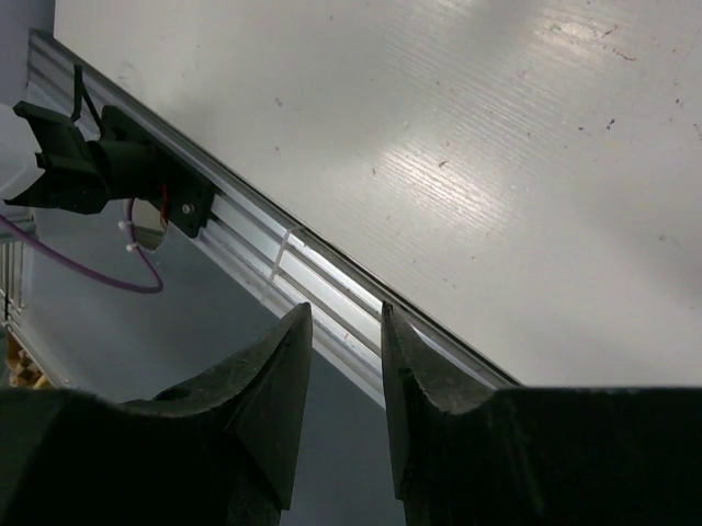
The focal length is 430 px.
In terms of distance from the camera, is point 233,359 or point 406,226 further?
point 406,226

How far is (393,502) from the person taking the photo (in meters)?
0.415

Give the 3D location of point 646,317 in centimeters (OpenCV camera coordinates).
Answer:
(18.0, 3.5, 26.7)

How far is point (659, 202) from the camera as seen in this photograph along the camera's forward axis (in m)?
0.251

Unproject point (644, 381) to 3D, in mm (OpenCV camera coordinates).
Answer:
(184, 78, 275)

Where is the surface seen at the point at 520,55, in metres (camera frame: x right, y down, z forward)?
(0.104, -0.132, 0.275)

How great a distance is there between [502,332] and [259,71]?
309 millimetres

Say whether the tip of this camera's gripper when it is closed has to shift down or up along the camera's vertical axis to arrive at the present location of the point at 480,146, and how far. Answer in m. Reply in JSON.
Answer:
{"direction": "up", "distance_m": 0.098}

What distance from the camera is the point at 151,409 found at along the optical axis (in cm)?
6.2

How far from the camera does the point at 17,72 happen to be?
592 millimetres

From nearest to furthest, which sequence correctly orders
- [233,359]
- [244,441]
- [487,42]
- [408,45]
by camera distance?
[244,441], [233,359], [487,42], [408,45]

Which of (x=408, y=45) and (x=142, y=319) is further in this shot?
(x=142, y=319)

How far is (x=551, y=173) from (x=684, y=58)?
0.291ft

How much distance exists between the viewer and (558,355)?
0.301 metres

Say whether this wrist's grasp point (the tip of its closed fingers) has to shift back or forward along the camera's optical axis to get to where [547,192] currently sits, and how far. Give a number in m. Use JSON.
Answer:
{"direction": "forward", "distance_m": 0.134}

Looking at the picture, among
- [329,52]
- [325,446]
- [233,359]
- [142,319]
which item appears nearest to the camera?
[233,359]

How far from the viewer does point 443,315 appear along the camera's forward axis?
1.124 ft

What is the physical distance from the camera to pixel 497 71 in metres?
0.284

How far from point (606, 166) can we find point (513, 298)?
0.347 ft

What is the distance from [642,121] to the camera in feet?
0.814

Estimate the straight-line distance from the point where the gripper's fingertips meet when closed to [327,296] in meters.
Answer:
0.253

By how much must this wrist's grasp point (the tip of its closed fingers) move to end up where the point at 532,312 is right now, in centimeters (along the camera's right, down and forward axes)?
(12.8, 1.8, 15.5)

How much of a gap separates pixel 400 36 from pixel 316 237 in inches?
7.14

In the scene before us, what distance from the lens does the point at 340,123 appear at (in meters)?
0.357

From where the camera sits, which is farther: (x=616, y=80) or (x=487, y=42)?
(x=487, y=42)

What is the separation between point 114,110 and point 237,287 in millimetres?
260

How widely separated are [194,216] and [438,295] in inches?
10.95
